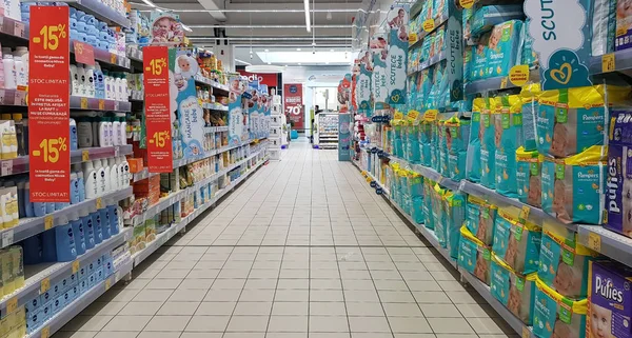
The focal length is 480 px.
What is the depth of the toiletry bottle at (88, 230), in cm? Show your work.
Endpoints: (86, 215), (90, 249)
Real size ≈ 23.3 cm
Size in the image = √((90 - 86)² + (249 - 215)²) = 34 px
Distance = focal length · real size / size in the image = 480 · 23.3 / 34 = 328.9 cm
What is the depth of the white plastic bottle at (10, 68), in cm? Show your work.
Endpoints: (8, 47), (9, 89)
Real size ≈ 21.8 cm
Size in the image = √((9 - 8)² + (89 - 47)²) = 42 px
Distance = focal length · real size / size in the image = 480 · 21.8 / 42 = 249.1 cm
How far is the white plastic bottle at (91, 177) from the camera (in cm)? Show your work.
Endpoints: (89, 160), (91, 198)
Real size ≈ 25.9 cm
Size in the image = √((91 - 89)² + (198 - 160)²) = 38 px
Distance = focal length · real size / size in the image = 480 · 25.9 / 38 = 327.2 cm
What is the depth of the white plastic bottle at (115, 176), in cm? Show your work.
Endpoints: (114, 158), (114, 190)
Real size ≈ 24.3 cm
Size in the image = 190 - 158 = 32 px
Distance = focal length · real size / size in the image = 480 · 24.3 / 32 = 364.5 cm
